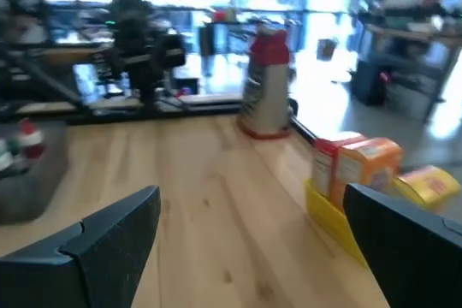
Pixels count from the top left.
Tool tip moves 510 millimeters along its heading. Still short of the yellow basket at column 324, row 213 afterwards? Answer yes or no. No
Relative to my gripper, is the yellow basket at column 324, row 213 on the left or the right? Pretty sure it's right.
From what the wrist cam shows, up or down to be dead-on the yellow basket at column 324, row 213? Looks like down.
